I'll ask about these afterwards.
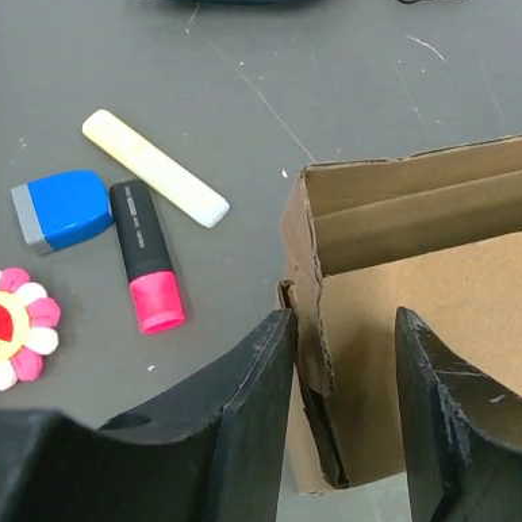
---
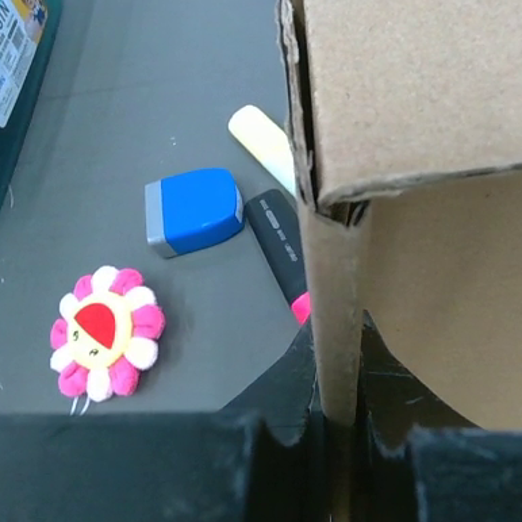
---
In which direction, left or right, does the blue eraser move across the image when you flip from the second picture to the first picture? left
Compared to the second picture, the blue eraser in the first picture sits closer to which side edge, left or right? left
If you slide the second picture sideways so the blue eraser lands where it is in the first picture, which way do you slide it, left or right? left
